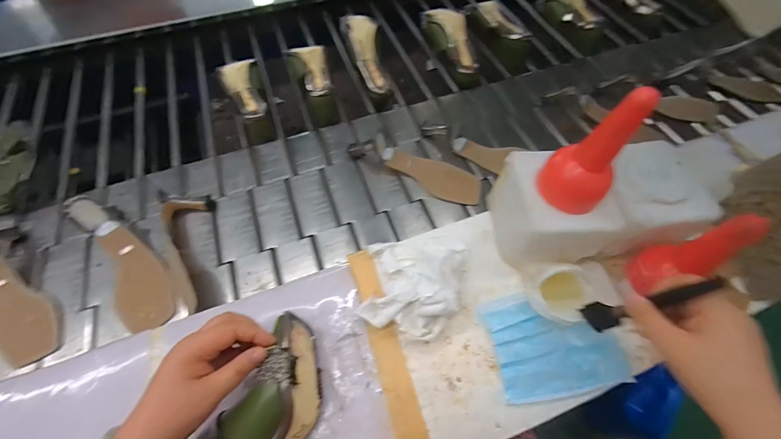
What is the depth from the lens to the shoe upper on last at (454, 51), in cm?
73.3
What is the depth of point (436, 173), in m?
0.58
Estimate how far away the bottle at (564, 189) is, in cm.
37.6
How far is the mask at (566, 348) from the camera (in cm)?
39.9
